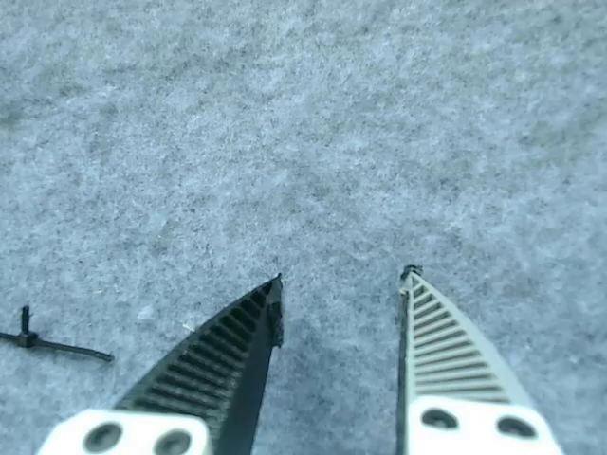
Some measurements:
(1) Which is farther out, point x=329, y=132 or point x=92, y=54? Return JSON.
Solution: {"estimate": "point x=92, y=54"}
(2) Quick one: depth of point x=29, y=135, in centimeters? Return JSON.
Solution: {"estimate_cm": 16.8}
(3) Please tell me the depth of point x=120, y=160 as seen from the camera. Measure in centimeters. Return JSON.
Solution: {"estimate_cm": 15.6}
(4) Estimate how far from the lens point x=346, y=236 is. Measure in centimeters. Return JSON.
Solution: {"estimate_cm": 13.2}
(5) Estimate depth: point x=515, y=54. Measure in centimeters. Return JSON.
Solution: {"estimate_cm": 13.1}
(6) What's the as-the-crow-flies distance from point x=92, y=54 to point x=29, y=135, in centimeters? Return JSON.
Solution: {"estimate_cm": 4.0}
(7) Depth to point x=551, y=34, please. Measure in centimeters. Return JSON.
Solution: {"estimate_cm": 12.9}
